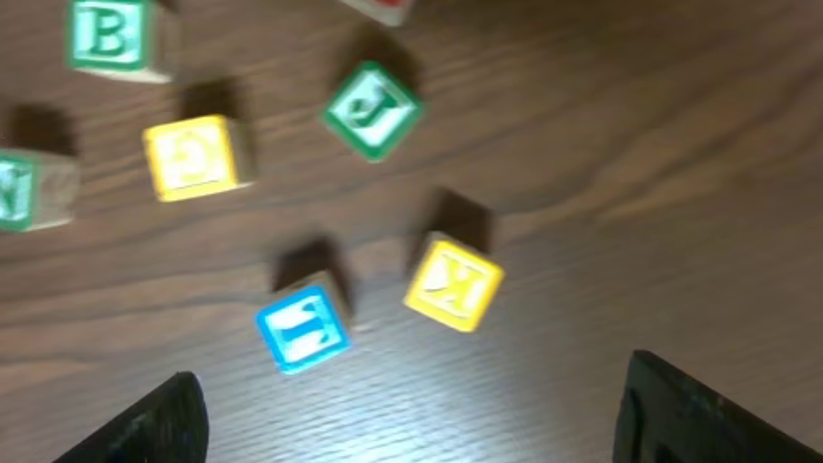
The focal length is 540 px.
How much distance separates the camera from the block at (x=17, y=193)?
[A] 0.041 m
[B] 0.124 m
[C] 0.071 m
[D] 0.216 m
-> D
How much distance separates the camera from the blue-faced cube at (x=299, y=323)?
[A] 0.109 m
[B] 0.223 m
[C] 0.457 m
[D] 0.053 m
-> B
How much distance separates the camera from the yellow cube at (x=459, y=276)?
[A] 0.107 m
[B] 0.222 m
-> B
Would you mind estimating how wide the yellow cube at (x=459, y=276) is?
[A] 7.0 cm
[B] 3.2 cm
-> B
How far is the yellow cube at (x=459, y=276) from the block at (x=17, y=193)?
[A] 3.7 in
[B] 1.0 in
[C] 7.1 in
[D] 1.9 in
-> C
